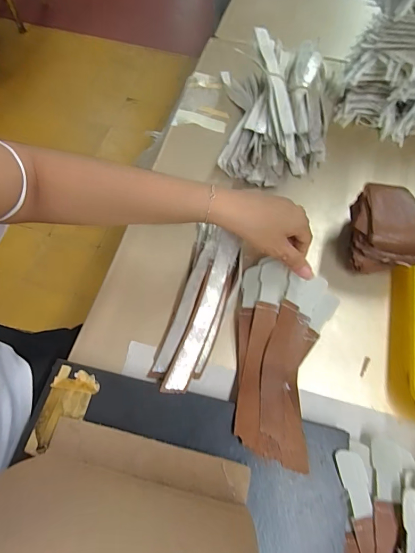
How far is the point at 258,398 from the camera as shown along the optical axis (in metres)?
0.344

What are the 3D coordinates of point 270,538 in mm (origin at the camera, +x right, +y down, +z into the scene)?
(54, 226, 298)

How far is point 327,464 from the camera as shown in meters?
0.326

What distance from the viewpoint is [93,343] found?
38.8cm

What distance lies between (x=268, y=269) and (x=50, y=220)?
0.808 ft

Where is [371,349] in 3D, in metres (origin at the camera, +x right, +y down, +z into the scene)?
(0.189, 0.085, 0.398)

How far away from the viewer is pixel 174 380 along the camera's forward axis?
1.153ft

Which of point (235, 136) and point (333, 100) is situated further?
point (333, 100)

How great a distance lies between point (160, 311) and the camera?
413 mm

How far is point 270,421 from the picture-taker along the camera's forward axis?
0.326 metres

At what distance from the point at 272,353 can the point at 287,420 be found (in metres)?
0.069

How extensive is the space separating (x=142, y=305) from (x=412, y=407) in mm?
322

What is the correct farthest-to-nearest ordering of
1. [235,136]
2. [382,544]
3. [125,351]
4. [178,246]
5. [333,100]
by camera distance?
[333,100] → [235,136] → [178,246] → [125,351] → [382,544]

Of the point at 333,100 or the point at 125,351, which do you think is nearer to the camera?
the point at 125,351

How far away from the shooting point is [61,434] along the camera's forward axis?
319 millimetres

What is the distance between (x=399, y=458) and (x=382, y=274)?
21.0 cm

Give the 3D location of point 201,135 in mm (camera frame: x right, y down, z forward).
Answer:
(-10, -226, 552)

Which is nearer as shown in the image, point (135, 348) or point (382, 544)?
point (382, 544)

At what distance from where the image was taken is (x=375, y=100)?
1.741ft

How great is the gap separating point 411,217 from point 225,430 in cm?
30.5

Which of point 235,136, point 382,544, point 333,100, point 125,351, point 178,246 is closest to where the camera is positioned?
point 382,544

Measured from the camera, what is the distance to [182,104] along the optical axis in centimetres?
56.5

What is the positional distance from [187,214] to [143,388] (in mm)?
183
